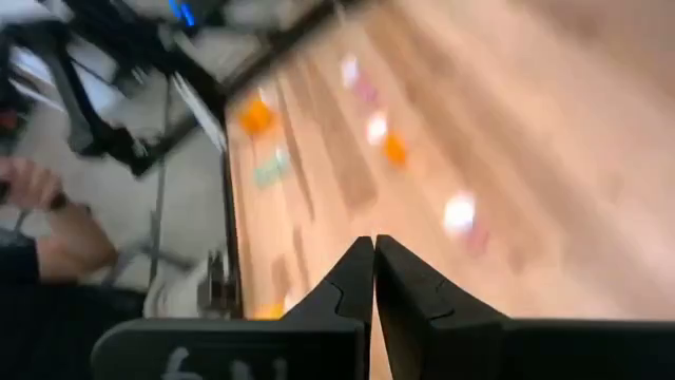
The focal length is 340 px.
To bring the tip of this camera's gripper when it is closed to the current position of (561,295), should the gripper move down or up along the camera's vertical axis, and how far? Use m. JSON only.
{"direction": "down", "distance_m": 0.066}

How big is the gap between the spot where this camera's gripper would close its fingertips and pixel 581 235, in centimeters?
26.3

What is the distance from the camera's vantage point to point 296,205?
485 mm

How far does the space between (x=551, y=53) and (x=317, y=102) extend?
0.330 meters

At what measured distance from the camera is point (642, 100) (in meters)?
0.306

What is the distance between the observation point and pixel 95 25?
54.7cm

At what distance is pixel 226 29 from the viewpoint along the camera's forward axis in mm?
641

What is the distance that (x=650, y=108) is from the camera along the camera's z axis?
11.85 inches

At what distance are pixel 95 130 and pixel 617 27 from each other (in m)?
0.825

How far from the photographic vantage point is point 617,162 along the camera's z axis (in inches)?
11.66

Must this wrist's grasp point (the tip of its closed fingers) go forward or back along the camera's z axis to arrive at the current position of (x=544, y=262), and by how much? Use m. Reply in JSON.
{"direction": "forward", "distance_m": 0.185}

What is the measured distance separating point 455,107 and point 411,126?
5.7 centimetres

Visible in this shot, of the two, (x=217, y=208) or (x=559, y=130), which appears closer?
(x=559, y=130)

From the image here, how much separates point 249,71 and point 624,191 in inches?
25.80

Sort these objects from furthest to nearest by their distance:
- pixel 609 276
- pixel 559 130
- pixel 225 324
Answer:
pixel 559 130
pixel 609 276
pixel 225 324

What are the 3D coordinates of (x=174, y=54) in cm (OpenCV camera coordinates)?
(-30.5, -25.0, 61.7)

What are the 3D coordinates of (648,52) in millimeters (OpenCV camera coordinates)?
(292, -133, 322)

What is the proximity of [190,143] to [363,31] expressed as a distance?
17.46 inches

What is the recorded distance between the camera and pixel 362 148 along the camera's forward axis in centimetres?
46.6

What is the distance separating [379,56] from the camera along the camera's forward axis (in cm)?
53.2

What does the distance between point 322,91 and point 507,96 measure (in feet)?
0.972

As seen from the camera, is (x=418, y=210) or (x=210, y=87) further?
(x=210, y=87)

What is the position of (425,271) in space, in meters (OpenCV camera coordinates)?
(0.019, 0.018, 0.078)

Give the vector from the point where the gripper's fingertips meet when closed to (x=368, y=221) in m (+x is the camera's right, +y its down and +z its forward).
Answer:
(0.021, 0.016, 0.301)

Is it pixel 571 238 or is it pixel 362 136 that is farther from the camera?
pixel 362 136

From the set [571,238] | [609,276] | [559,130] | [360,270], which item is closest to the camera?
[360,270]

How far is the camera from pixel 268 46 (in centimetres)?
70.3
